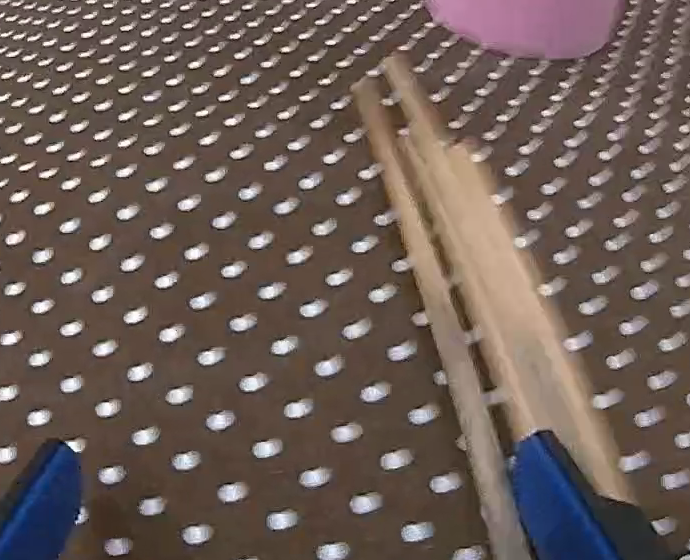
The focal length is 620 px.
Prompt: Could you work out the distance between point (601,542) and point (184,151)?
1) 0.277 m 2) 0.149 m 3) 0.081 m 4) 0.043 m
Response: 2) 0.149 m

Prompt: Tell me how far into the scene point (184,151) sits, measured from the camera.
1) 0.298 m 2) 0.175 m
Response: 2) 0.175 m

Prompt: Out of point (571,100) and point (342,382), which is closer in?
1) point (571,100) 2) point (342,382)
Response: 2) point (342,382)

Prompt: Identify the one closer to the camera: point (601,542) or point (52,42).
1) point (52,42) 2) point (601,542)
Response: 2) point (601,542)

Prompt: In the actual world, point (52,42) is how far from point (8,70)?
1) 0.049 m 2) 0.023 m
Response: 2) 0.023 m

